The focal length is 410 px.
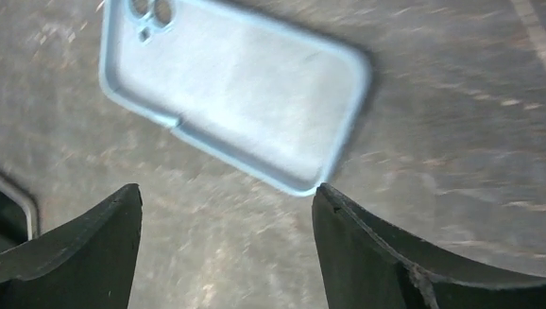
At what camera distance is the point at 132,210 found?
0.13 m

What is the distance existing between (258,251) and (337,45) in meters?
0.13

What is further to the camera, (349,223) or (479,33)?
(479,33)

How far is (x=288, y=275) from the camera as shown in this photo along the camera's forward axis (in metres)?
0.24

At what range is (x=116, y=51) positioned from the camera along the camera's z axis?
24.3cm

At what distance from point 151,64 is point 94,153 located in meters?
0.09

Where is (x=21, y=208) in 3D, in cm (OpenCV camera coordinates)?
(-21.8, 4.7, 33.3)

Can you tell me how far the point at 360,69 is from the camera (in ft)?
0.61

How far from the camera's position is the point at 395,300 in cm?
7.8

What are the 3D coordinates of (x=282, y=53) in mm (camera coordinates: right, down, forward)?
(4, -49, 199)

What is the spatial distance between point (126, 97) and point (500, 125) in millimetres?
200

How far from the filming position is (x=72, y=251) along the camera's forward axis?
0.08 meters

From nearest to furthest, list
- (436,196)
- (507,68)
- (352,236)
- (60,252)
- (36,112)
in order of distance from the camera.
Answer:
1. (60,252)
2. (352,236)
3. (507,68)
4. (436,196)
5. (36,112)

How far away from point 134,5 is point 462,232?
0.21 metres

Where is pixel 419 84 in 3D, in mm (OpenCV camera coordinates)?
(61, -30, 178)

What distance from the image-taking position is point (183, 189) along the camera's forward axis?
255mm

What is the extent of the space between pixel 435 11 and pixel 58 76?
24.3 cm

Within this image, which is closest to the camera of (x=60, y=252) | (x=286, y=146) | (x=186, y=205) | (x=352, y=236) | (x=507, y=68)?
(x=60, y=252)

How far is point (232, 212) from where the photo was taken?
0.24m

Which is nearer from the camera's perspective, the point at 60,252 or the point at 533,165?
the point at 60,252

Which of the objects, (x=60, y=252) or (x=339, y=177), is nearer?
(x=60, y=252)

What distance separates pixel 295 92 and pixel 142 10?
10.3 centimetres

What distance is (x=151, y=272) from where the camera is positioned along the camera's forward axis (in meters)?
0.29
